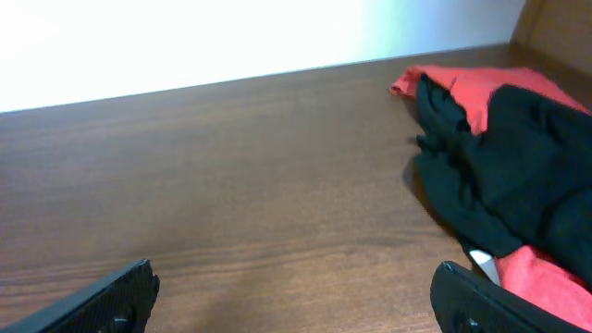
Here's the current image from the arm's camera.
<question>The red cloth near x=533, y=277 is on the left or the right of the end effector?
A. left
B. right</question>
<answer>B</answer>
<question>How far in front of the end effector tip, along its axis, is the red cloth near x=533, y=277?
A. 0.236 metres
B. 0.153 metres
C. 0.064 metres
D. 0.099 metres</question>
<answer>D</answer>
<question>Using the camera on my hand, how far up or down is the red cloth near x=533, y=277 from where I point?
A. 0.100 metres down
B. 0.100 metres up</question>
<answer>A</answer>
